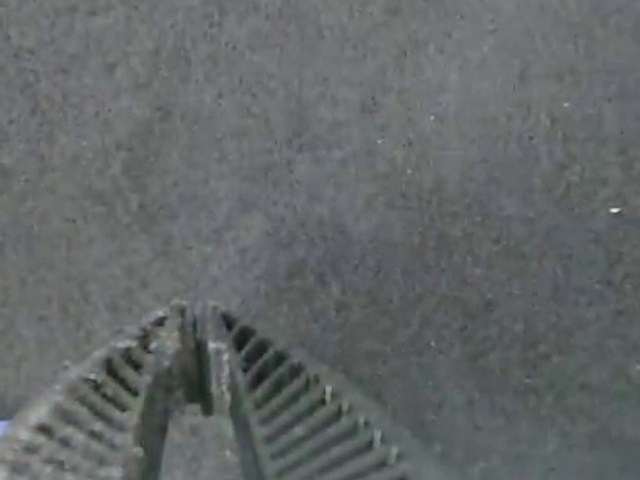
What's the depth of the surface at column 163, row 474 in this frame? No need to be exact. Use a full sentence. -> The surface at column 163, row 474 lies at roughly 15 cm from the camera.
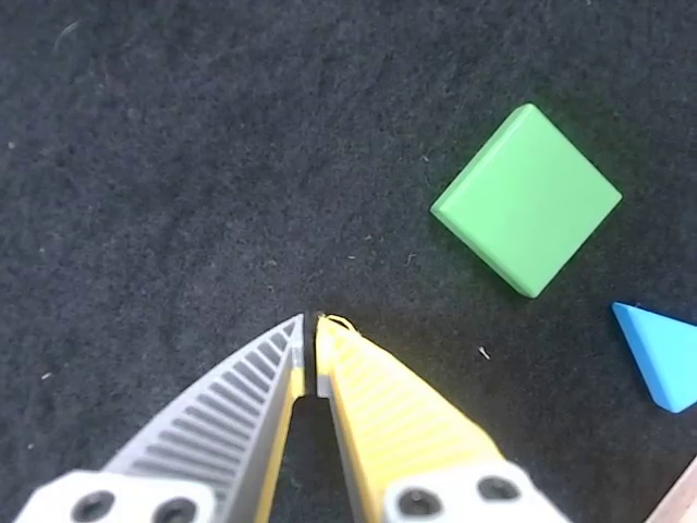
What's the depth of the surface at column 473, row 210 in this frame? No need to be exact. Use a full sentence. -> The surface at column 473, row 210 lies at roughly 12 cm from the camera.
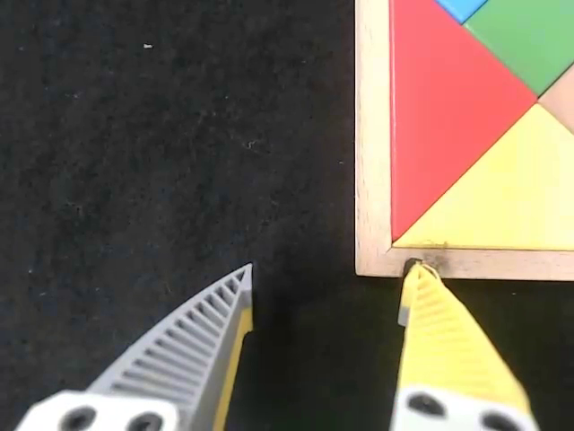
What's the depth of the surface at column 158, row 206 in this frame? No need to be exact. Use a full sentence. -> The surface at column 158, row 206 lies at roughly 14 cm from the camera.
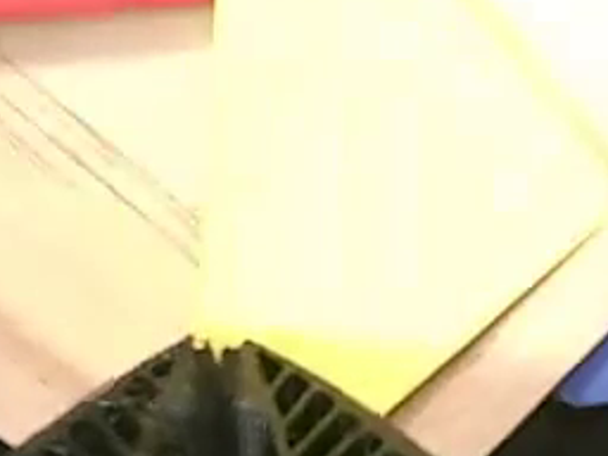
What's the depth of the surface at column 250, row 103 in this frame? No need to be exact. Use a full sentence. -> The surface at column 250, row 103 lies at roughly 13 cm from the camera.
